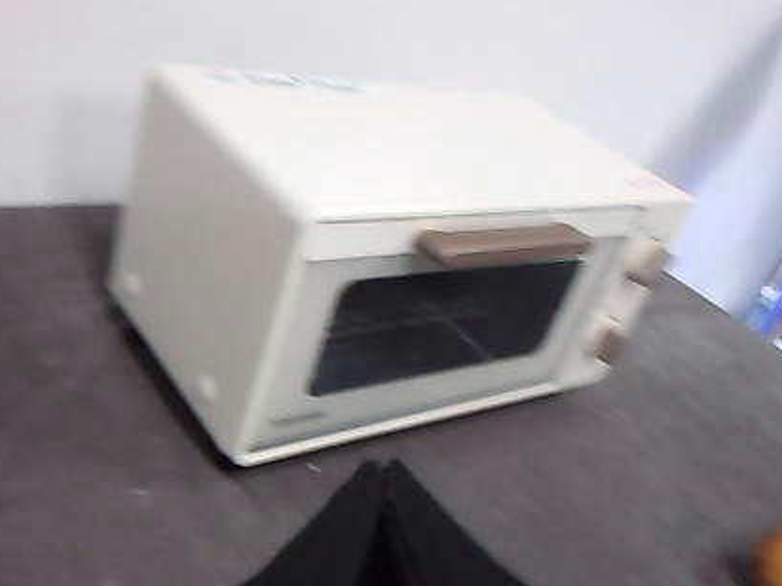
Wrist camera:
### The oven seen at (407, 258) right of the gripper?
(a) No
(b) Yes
b

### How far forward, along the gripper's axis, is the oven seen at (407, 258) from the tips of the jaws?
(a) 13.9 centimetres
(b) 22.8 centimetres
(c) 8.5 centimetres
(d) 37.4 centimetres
d

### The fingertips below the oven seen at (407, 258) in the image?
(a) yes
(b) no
a

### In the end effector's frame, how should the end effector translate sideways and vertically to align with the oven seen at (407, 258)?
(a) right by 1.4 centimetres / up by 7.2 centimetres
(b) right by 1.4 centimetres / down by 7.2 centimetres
b

